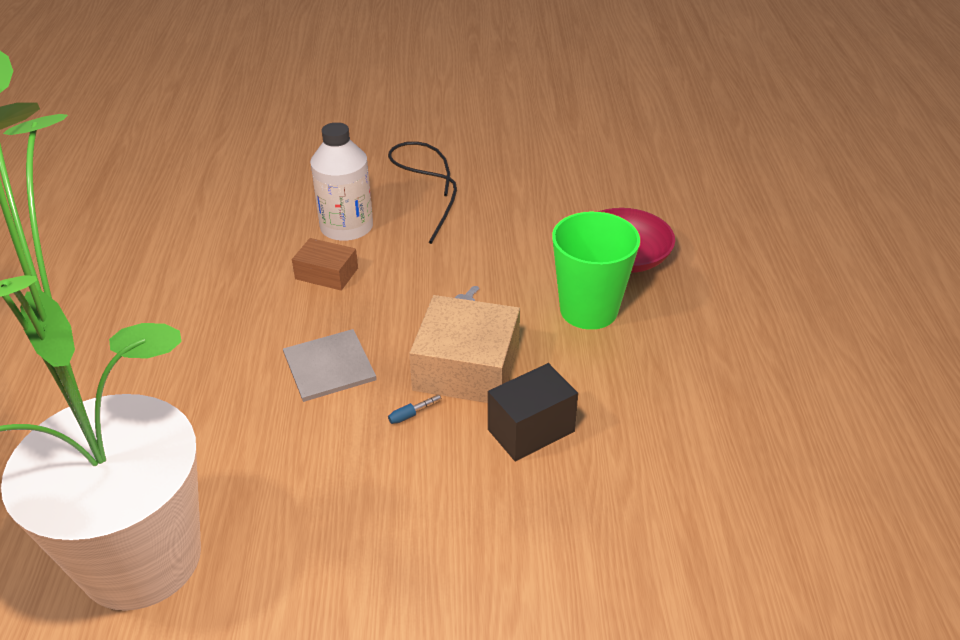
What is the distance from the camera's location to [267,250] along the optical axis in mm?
1088

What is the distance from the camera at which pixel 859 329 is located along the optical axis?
984mm

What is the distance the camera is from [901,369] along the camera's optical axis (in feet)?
3.082

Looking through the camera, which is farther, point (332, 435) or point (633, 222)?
point (633, 222)

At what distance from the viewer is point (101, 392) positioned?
657 millimetres

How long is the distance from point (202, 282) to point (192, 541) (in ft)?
1.251

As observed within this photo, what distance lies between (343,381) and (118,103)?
0.681 m

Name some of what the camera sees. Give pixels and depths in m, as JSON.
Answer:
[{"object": "block", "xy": [532, 411], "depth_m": 0.828}, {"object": "tile", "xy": [329, 365], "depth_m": 0.938}]

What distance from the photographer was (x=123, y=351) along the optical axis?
646 millimetres

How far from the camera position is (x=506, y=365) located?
0.896 metres

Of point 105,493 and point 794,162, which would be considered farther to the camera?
point 794,162

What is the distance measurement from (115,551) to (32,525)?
5.8 centimetres

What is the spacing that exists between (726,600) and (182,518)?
42.7cm

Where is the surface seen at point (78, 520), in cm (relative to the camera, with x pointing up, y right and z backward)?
(-14.0, -28.0, -65.6)

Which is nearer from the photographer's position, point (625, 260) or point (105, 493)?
point (105, 493)

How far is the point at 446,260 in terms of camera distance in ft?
3.519

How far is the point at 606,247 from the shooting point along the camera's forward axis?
99.1cm

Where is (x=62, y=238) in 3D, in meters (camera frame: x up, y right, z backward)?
(0.096, -0.491, -1.106)
